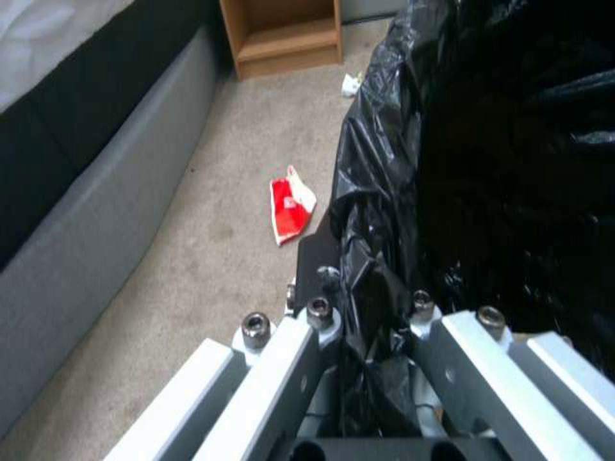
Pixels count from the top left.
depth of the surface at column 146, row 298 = 0.63 m
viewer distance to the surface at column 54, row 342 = 0.55 m
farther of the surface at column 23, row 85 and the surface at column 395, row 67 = the surface at column 23, row 85
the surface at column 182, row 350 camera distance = 0.54 m
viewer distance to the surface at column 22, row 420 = 0.52 m
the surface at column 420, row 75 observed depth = 0.13 m
